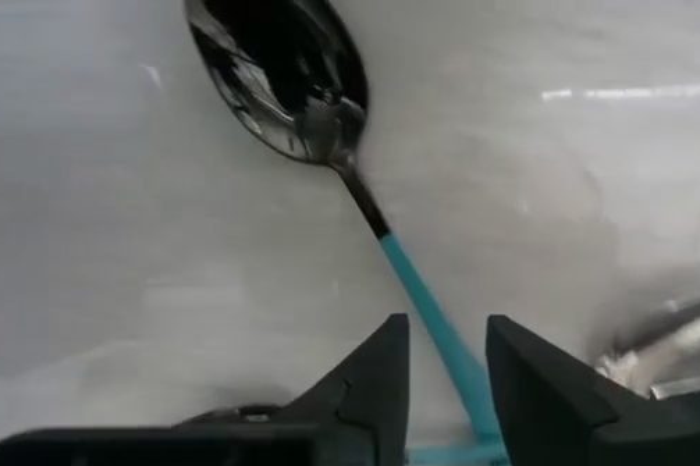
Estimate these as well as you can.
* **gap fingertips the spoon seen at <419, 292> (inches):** 1.1
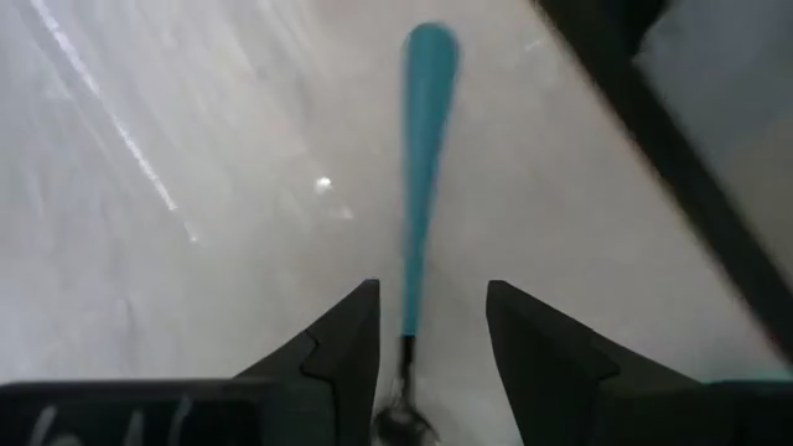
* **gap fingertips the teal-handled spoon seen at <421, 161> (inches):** 1.8
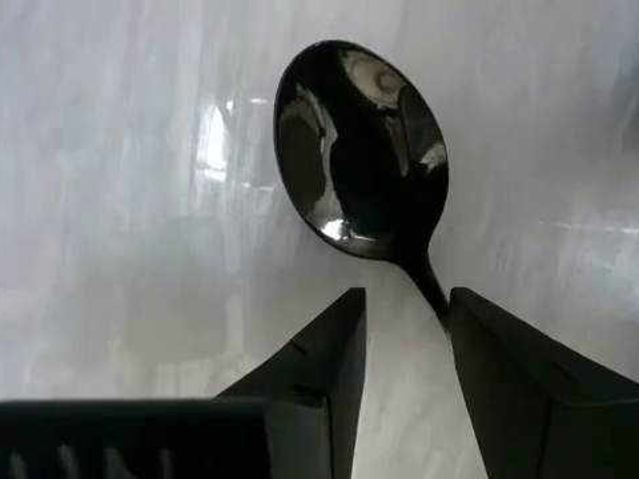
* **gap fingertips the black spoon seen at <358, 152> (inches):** 1.7
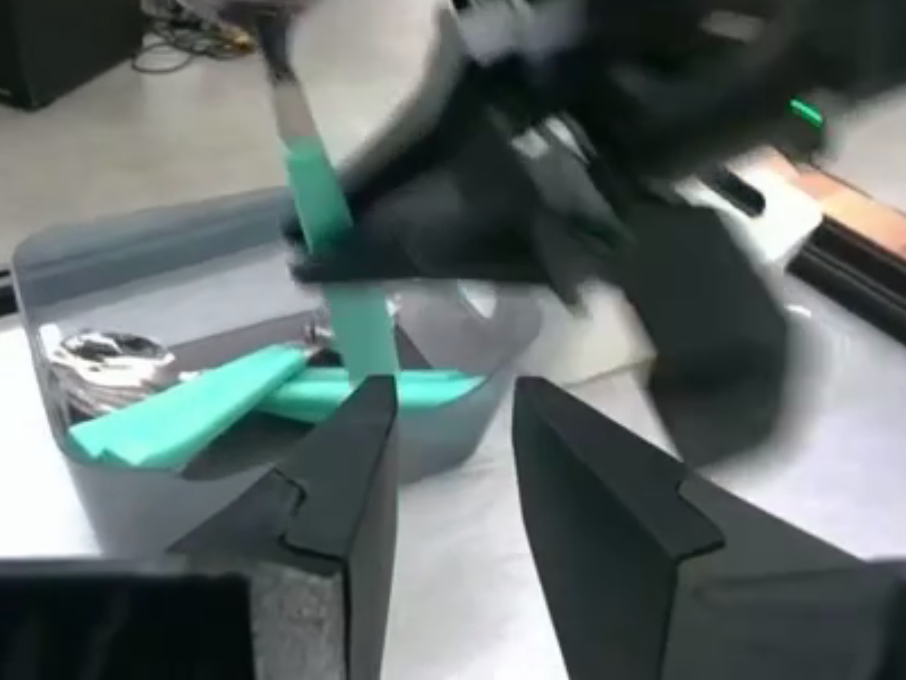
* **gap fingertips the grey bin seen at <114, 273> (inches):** 13.1
